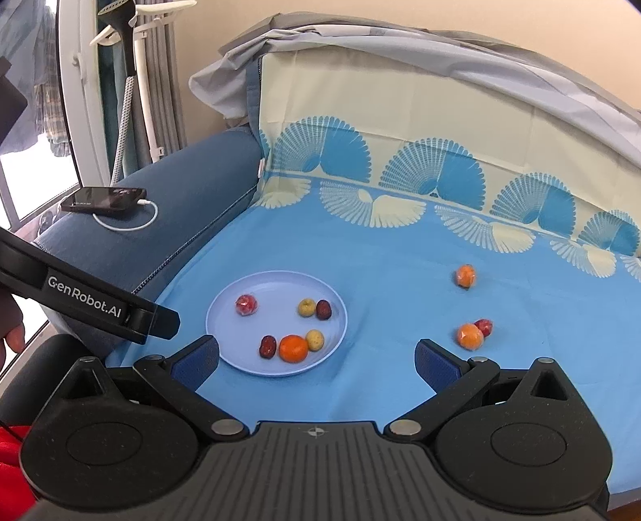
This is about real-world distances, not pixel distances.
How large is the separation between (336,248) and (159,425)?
1.789 ft

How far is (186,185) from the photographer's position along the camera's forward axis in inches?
20.68

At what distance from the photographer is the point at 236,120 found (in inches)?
32.18

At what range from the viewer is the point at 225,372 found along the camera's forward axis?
351 mm

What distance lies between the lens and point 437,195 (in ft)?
2.325

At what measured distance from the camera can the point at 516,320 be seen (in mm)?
422

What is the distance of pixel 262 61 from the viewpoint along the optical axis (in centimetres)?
68.1

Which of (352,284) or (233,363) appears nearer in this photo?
(233,363)

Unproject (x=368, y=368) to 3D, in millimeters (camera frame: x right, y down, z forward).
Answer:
(61, 137, 365)

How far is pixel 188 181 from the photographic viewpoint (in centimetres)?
53.6

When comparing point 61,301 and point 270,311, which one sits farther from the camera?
point 270,311

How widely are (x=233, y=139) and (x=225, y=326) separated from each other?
51.1cm

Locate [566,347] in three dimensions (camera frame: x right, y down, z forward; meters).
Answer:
(0.410, 0.140, 0.363)

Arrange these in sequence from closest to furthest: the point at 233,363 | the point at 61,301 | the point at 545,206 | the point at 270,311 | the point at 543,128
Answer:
the point at 61,301, the point at 233,363, the point at 270,311, the point at 543,128, the point at 545,206

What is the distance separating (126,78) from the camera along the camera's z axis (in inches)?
24.75

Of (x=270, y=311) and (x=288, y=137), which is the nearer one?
(x=270, y=311)

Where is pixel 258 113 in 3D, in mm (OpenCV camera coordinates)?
(-167, -403, 746)

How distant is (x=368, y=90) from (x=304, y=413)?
0.690 metres

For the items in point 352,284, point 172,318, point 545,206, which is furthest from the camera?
point 545,206

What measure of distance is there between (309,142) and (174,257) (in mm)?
445

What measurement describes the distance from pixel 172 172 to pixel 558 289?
0.807 metres

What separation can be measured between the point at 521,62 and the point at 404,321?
2.297 feet

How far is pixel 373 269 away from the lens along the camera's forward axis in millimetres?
534
